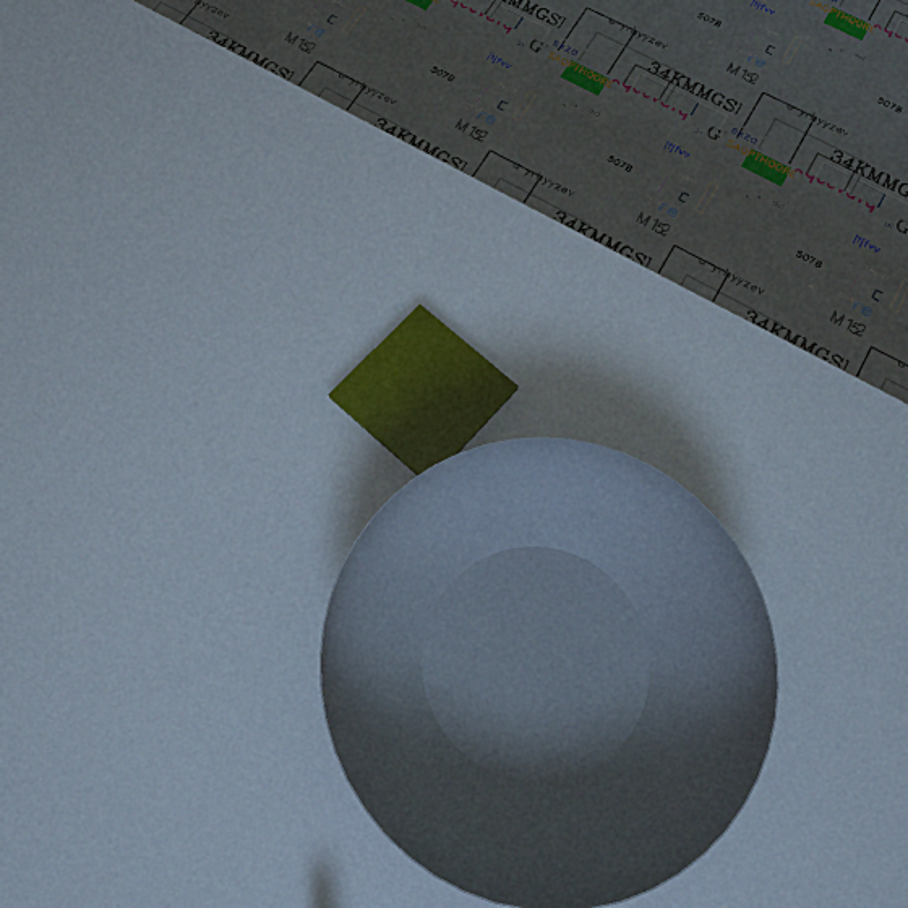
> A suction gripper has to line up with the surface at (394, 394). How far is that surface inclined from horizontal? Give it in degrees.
approximately 0°
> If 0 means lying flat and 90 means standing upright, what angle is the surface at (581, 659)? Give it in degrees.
approximately 0°
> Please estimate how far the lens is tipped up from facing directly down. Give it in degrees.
approximately 16°
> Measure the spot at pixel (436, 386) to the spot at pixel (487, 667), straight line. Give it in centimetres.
approximately 18.6 centimeters
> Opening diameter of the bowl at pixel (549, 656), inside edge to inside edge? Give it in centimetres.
approximately 24.9 centimeters
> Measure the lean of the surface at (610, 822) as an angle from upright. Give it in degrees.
approximately 53°
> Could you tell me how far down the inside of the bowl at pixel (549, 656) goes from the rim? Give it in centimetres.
approximately 6.5 centimeters
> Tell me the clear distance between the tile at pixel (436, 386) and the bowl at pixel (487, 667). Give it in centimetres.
approximately 3.0 centimeters
